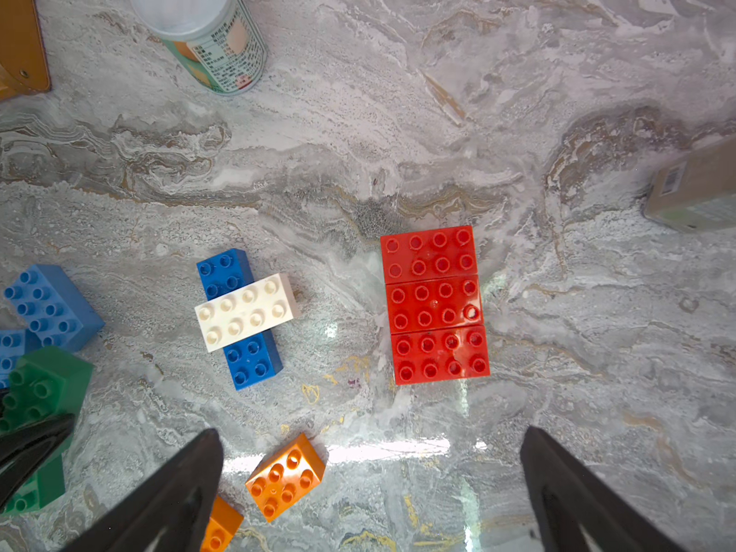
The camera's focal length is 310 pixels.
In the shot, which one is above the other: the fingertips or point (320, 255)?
point (320, 255)

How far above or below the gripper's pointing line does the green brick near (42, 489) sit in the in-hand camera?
down 157 mm

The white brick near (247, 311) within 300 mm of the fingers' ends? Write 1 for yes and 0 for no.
1

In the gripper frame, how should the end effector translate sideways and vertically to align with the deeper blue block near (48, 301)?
left 251 mm, down 40 mm

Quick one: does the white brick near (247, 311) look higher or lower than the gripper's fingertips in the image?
higher

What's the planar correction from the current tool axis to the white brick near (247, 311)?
left 85 mm, down 31 mm

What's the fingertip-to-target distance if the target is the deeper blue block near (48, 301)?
290 mm

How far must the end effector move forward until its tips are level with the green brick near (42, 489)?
77 mm

